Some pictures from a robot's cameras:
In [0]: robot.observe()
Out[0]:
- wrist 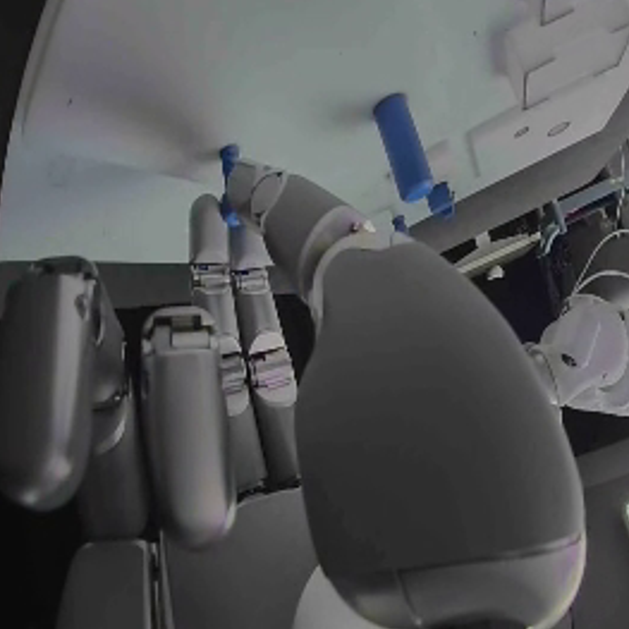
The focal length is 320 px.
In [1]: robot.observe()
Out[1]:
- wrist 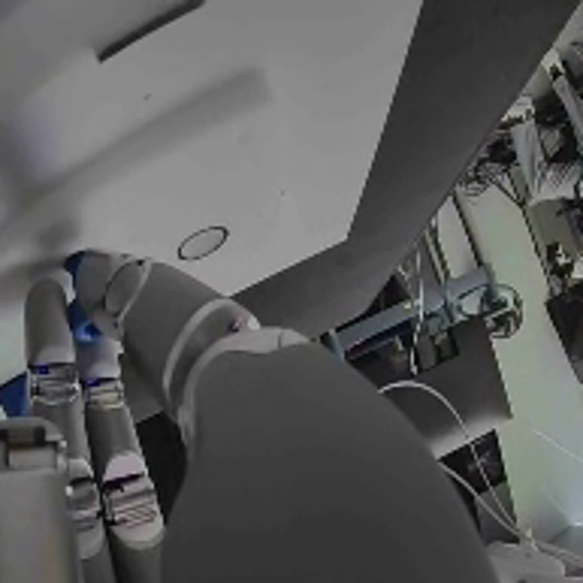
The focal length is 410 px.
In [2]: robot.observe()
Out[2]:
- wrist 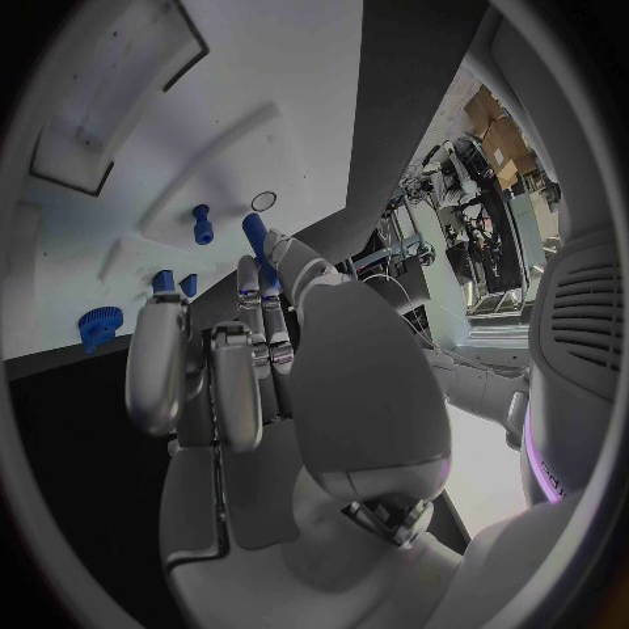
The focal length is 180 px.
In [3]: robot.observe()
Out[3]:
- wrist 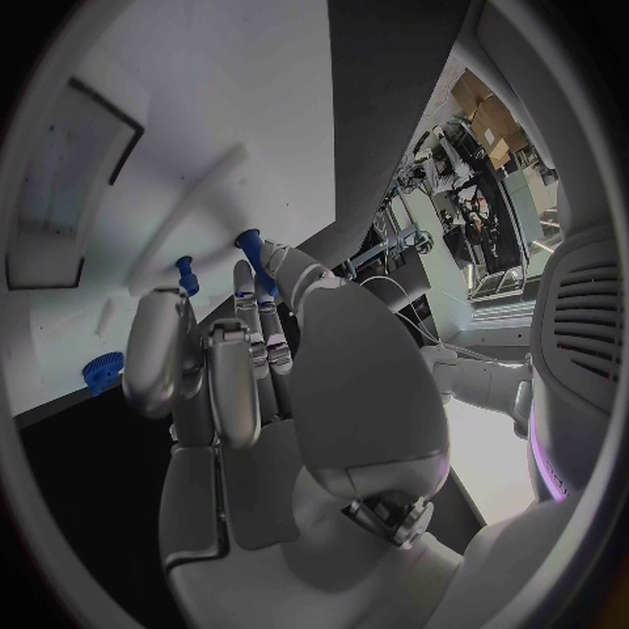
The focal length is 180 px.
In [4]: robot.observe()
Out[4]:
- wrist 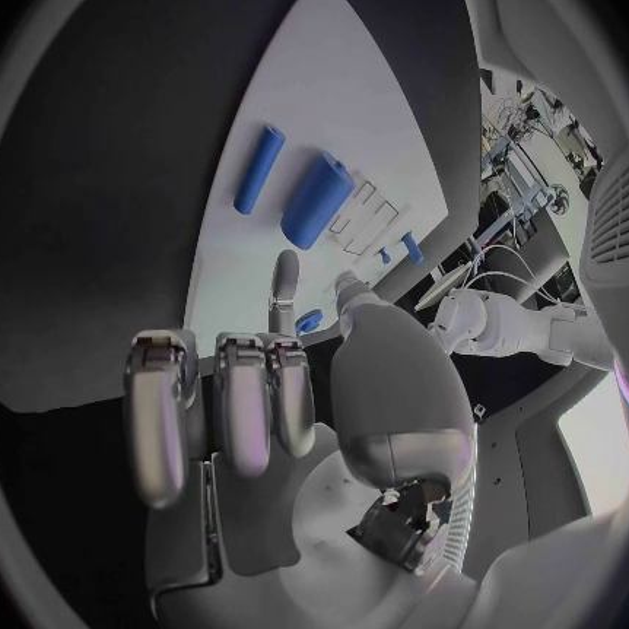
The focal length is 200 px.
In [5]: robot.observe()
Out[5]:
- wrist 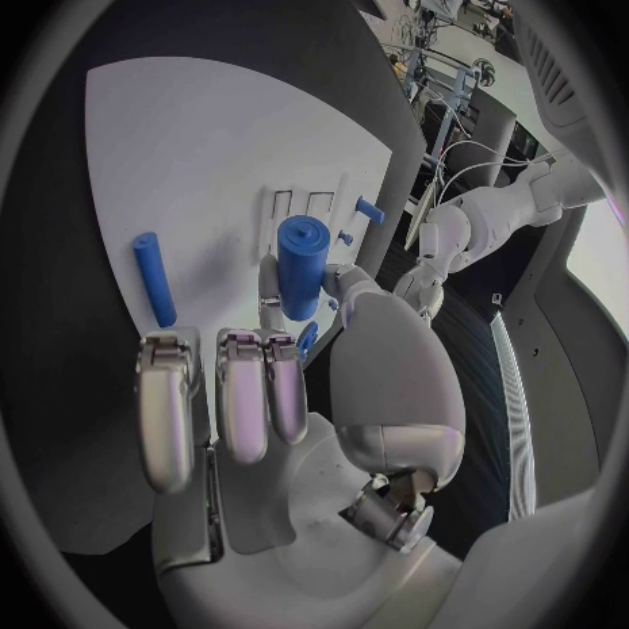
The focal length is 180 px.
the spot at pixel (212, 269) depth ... 12 cm.
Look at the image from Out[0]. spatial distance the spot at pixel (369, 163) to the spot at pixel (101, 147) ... 15 cm.
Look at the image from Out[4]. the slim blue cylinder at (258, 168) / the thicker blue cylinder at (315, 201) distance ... 4 cm.
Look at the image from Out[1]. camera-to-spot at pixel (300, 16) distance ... 10 cm.
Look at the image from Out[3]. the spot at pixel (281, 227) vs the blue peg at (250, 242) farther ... The spot at pixel (281, 227).
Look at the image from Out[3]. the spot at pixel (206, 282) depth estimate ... 15 cm.
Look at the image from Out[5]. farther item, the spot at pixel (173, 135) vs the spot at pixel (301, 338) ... The spot at pixel (301, 338).
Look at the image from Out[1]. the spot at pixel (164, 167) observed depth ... 11 cm.
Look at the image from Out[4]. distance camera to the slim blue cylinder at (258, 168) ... 10 cm.
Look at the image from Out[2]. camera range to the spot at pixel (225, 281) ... 27 cm.
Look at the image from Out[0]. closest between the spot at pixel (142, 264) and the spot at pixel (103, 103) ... The spot at pixel (103, 103).
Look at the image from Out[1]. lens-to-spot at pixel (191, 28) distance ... 8 cm.
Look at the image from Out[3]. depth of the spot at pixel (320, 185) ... 13 cm.
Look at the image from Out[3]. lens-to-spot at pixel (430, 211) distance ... 257 cm.
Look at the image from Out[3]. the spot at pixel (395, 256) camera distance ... 144 cm.
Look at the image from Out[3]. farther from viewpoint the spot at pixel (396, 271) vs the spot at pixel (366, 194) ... The spot at pixel (396, 271).
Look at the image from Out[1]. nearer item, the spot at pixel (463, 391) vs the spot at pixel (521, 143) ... The spot at pixel (463, 391).
